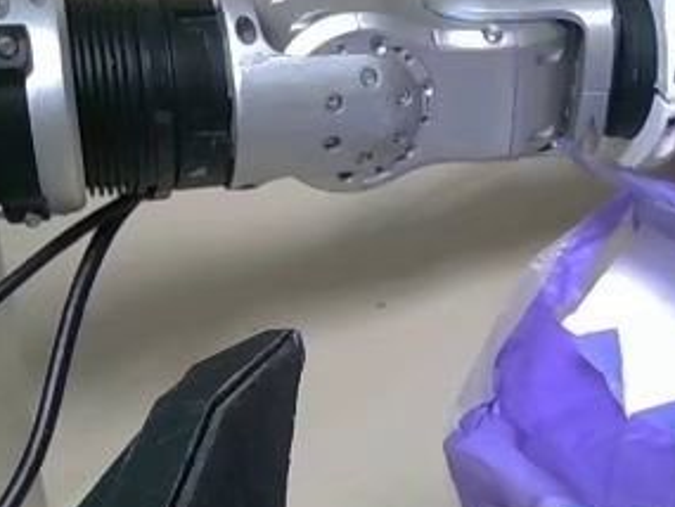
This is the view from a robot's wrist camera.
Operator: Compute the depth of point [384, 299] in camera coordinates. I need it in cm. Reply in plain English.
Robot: The distance between the lens and point [384, 299] is 34.0 cm.
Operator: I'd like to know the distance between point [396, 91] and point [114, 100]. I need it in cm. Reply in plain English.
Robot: The distance separating point [396, 91] and point [114, 100] is roughly 7.2 cm.
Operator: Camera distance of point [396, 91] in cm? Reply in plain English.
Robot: Point [396, 91] appears at a camera distance of 25.1 cm.
